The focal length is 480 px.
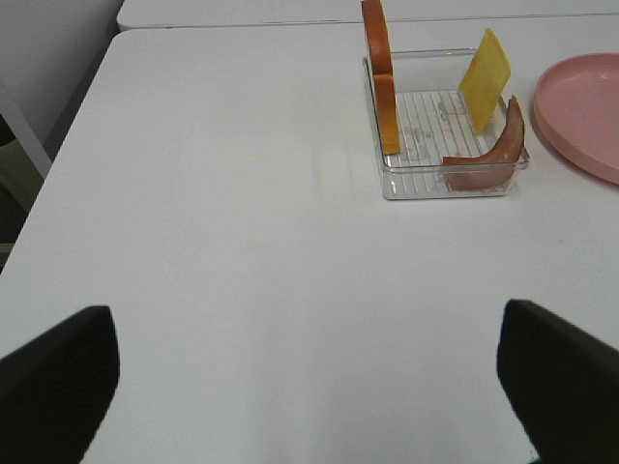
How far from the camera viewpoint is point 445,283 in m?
0.409

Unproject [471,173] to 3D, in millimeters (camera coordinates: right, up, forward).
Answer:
(154, 35, 450)

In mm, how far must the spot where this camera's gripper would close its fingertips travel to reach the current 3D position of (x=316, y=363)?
260

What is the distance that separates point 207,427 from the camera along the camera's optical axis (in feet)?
1.111

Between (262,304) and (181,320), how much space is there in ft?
0.221

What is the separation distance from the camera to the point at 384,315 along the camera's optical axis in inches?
15.40

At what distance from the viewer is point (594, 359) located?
0.291 feet

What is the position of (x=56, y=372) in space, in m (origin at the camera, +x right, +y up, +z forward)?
(-0.049, -0.031, 0.093)

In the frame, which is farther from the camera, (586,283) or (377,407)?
(586,283)

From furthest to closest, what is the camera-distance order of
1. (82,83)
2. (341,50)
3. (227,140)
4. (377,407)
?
(82,83), (341,50), (227,140), (377,407)

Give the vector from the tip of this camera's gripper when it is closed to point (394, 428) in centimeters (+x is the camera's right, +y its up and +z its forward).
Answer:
(6.0, -12.0, 21.4)

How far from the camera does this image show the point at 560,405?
0.097 metres

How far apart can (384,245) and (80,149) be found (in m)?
0.350

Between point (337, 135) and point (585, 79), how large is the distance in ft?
1.015

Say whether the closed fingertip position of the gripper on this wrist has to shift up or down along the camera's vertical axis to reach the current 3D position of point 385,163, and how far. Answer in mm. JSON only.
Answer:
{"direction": "up", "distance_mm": 78}

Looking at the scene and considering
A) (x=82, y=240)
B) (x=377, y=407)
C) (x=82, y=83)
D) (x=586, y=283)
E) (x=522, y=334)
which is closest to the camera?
(x=522, y=334)

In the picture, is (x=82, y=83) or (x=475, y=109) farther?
(x=82, y=83)

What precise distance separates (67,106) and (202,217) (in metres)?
0.340

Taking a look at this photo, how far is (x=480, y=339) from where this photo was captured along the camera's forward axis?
376 millimetres

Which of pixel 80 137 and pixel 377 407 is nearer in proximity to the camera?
pixel 377 407

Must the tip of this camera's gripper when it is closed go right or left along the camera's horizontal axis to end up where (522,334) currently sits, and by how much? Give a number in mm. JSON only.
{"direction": "right", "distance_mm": 49}

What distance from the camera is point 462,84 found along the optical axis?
56.9 centimetres

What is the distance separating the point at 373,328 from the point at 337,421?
0.078m

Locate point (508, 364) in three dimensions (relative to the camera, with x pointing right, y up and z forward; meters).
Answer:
(0.049, -0.038, 0.117)

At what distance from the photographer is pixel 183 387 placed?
1.175 feet

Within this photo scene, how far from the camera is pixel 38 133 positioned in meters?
0.611

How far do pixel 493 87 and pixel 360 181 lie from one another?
169mm
